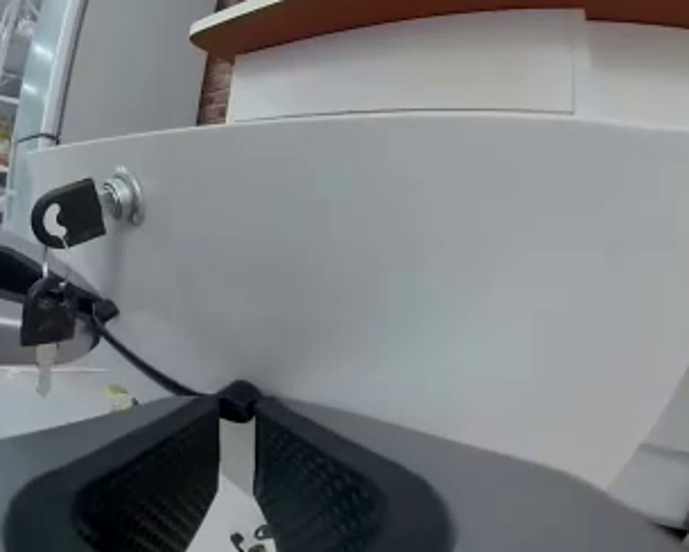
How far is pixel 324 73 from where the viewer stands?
0.281 m

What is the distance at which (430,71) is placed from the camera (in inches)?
9.57

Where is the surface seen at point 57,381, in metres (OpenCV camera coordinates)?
(-0.778, 0.331, 0.736)

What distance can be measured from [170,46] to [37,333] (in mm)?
1235

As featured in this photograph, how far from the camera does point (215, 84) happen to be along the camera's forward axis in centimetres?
113.7

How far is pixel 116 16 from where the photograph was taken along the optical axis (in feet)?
2.327

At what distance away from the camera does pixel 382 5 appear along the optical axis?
0.227 meters

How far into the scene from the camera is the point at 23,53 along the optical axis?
4.319 feet

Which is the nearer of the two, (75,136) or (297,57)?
(297,57)

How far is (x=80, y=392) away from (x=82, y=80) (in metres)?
0.911

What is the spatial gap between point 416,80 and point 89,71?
1.000 m

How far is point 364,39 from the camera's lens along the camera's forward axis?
261mm

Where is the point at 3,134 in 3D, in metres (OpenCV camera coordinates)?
(-2.030, -0.838, 1.293)

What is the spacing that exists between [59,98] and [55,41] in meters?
0.183

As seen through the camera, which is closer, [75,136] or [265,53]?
[265,53]

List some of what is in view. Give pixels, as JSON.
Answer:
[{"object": "thin black handle", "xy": [166, 378]}, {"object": "key", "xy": [68, 211]}]

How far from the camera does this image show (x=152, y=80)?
89.7 centimetres
